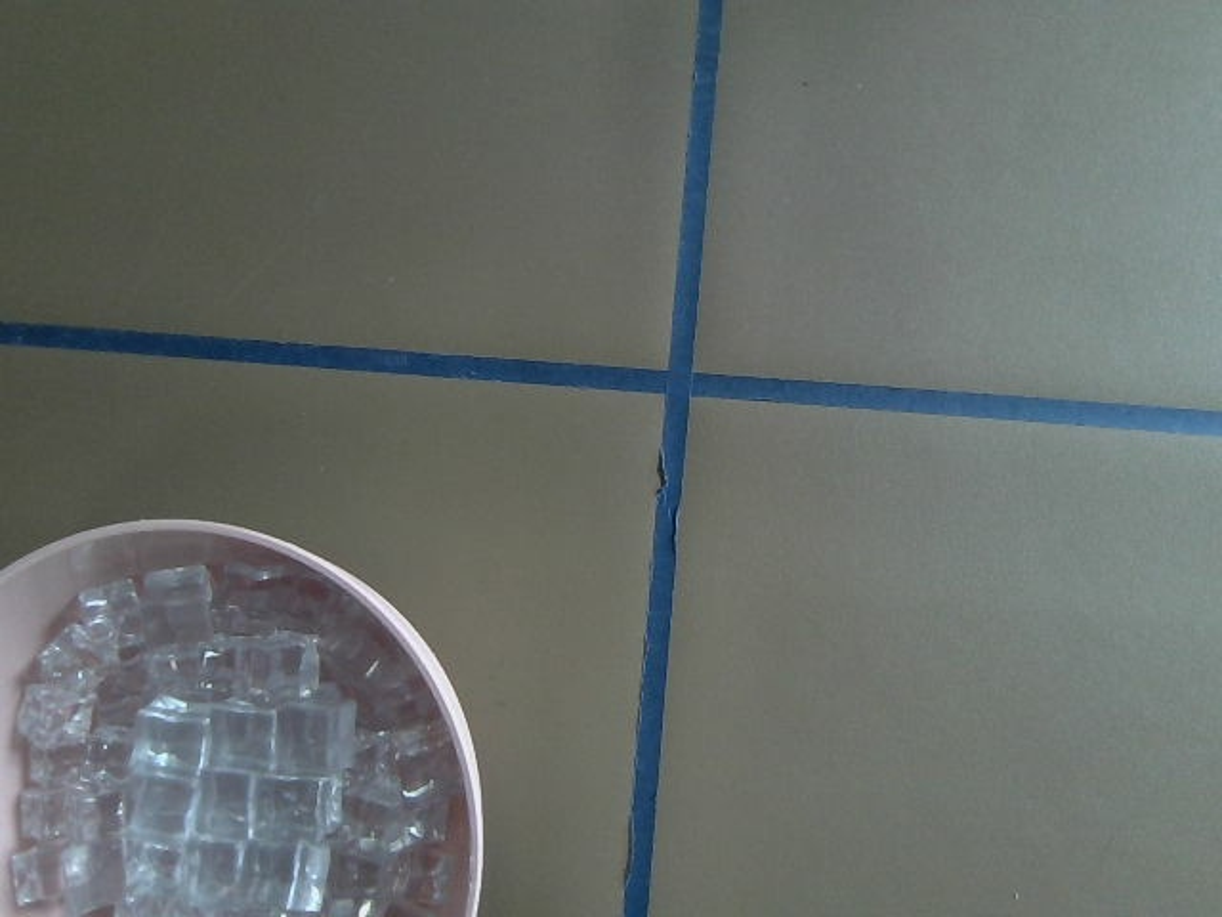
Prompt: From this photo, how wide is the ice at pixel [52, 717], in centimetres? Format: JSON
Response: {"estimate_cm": 2.6}

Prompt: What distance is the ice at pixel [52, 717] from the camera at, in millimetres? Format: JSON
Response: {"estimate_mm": 327}

